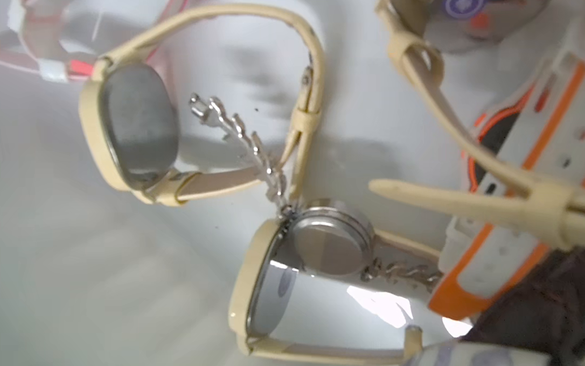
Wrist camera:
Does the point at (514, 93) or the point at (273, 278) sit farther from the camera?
point at (273, 278)
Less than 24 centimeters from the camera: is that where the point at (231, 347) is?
Yes
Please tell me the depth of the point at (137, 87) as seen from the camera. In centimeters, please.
12.1
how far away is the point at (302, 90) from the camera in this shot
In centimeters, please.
10.8
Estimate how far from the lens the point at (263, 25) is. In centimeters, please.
11.8
